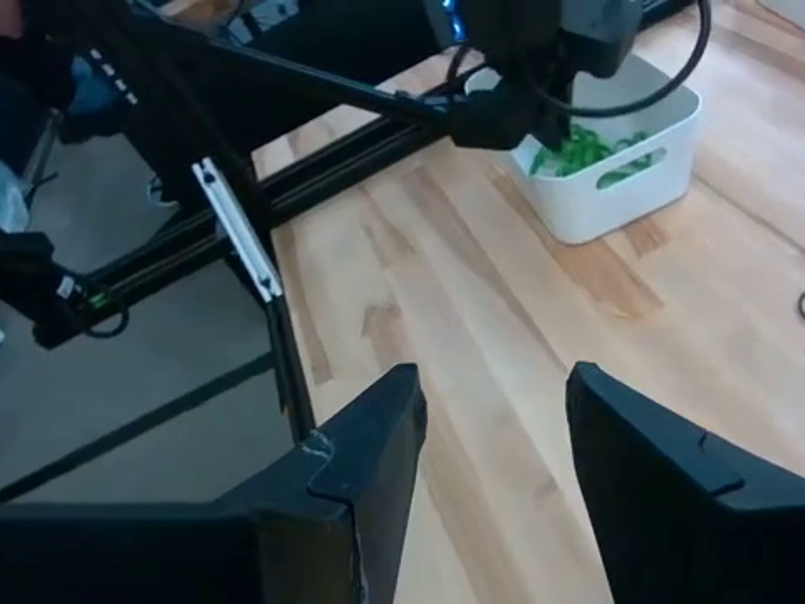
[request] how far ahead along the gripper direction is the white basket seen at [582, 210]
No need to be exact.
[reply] 328 millimeters
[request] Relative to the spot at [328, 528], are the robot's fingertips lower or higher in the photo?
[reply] higher
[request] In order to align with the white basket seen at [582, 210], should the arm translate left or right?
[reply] right
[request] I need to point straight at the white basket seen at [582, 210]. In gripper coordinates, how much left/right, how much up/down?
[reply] right by 91 millimeters, down by 30 millimeters
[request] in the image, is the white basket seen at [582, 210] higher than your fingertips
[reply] yes
